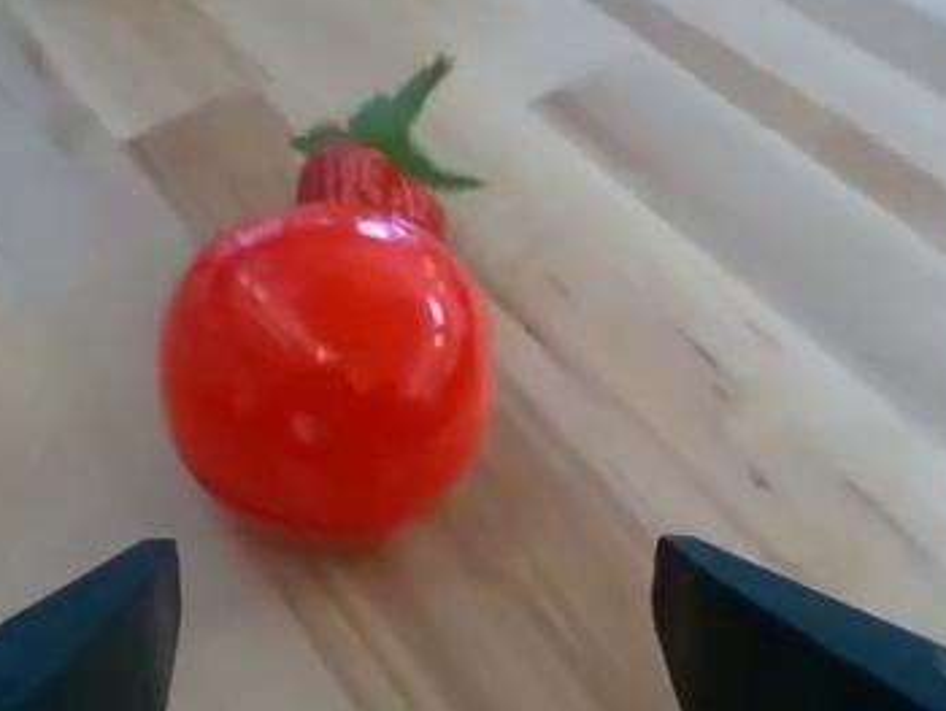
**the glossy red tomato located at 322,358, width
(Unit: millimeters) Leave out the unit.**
50

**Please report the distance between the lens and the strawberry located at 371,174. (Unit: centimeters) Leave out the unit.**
16.1

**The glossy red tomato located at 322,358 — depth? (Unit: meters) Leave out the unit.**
0.124

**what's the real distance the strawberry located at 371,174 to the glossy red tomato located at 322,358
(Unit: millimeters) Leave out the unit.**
53

